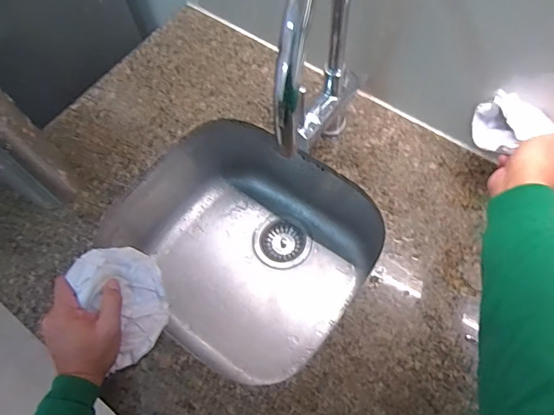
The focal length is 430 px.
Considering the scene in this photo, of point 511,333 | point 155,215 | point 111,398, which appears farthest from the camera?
point 155,215

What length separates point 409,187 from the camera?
64.2 cm

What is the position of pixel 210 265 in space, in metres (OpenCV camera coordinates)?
(-0.129, 0.113, 0.837)

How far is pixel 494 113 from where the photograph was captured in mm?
565

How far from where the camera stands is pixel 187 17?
81.9cm

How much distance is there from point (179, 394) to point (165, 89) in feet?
1.615

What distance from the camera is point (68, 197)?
2.172 feet

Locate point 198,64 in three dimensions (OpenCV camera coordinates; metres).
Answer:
(-0.140, -0.257, 0.771)

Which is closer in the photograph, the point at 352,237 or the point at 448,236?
the point at 448,236

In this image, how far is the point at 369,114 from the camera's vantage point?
705 millimetres

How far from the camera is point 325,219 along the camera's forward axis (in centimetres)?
85.1

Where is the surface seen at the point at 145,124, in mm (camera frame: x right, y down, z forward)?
(-221, -140, 722)

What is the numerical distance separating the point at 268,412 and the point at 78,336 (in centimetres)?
24.2

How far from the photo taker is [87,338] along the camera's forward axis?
49.8 cm

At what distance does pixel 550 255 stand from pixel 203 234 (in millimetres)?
611

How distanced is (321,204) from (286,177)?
0.089 m

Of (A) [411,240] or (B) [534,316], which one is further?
(A) [411,240]

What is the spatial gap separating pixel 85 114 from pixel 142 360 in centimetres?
42.4

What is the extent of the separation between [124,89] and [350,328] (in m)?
0.544

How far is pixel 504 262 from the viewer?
0.405 m

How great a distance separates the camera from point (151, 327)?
574 mm

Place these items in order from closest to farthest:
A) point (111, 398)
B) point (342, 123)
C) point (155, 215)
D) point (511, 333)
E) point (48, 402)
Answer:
point (511, 333), point (48, 402), point (111, 398), point (342, 123), point (155, 215)

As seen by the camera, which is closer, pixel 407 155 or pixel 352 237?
pixel 407 155
